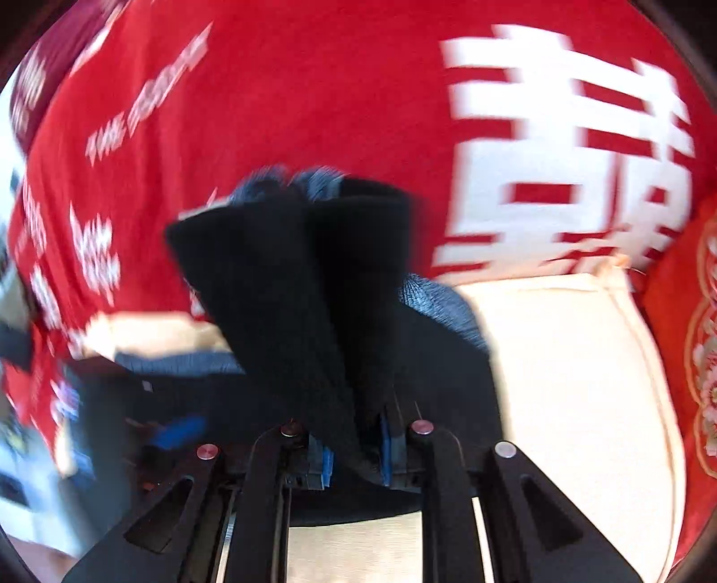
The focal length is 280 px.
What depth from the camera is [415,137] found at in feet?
0.669

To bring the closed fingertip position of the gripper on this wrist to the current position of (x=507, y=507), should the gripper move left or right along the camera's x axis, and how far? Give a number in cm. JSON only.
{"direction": "right", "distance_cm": 4.0}

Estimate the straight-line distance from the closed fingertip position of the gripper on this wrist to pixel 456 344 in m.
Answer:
0.162

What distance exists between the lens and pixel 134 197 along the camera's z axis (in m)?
0.300

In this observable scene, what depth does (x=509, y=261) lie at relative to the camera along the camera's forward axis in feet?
0.863

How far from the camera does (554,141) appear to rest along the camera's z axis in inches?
6.47

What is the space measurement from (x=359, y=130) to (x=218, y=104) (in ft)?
0.524

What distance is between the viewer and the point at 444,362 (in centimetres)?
24.6

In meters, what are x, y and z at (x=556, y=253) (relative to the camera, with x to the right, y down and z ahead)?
(0.228, -0.060, 0.241)

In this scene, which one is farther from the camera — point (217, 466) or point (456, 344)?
point (456, 344)

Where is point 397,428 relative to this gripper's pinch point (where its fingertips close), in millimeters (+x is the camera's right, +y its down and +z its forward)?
(14, 4, -44)

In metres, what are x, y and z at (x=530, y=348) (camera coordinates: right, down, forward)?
(0.177, 0.041, 0.231)

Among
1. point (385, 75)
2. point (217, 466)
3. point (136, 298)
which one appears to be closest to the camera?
point (217, 466)

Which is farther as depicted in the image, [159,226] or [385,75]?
[159,226]

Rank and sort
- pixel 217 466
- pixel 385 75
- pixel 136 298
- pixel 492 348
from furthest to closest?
pixel 136 298, pixel 492 348, pixel 385 75, pixel 217 466

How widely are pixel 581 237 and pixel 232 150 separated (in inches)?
15.23

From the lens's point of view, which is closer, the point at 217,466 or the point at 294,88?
the point at 217,466

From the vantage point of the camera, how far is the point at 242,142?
0.766ft

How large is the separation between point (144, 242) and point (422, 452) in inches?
18.06

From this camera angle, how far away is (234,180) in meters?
0.259

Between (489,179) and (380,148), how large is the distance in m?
0.102

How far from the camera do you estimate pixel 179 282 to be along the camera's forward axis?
14.58 inches

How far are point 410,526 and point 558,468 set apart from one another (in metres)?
0.137

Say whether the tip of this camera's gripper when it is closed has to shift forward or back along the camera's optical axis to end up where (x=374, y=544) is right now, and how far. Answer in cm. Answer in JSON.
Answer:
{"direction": "forward", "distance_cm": 3.8}

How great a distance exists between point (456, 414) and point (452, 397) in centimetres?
1.7

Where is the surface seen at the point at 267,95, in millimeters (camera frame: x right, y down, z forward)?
(-82, -206, 201)

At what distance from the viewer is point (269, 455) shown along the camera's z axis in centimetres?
7.2
